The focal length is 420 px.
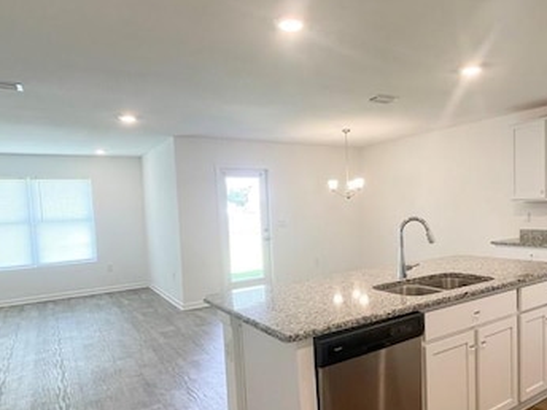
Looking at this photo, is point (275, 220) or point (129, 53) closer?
point (129, 53)

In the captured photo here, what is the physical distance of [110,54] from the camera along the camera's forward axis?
2991 mm

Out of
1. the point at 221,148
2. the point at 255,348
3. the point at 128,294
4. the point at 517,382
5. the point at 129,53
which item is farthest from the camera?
the point at 128,294

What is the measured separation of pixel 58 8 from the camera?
7.77 feet

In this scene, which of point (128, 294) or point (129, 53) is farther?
point (128, 294)

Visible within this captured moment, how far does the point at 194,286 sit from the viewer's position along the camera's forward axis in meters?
6.03

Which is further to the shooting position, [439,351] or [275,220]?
[275,220]

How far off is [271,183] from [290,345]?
507cm

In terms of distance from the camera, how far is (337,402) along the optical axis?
5.72ft

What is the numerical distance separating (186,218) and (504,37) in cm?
449

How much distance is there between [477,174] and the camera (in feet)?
17.3

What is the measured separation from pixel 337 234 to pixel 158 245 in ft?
9.90

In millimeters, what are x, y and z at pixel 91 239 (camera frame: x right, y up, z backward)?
(-3080, -637, -7796)

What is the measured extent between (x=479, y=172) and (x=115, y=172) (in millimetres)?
6070

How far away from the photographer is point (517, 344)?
238 centimetres

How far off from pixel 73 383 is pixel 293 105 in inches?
127

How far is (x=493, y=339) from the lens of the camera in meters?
2.25

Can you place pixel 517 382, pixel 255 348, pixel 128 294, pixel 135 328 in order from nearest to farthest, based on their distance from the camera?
pixel 255 348 → pixel 517 382 → pixel 135 328 → pixel 128 294

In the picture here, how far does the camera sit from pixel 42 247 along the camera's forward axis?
749 centimetres

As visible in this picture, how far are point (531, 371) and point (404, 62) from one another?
7.63 feet

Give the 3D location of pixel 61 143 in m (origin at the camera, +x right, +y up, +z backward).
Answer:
(-2.92, 0.82, -6.50)

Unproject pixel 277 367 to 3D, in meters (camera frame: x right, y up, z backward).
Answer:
(0.03, -0.72, -1.82)

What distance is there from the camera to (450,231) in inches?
226
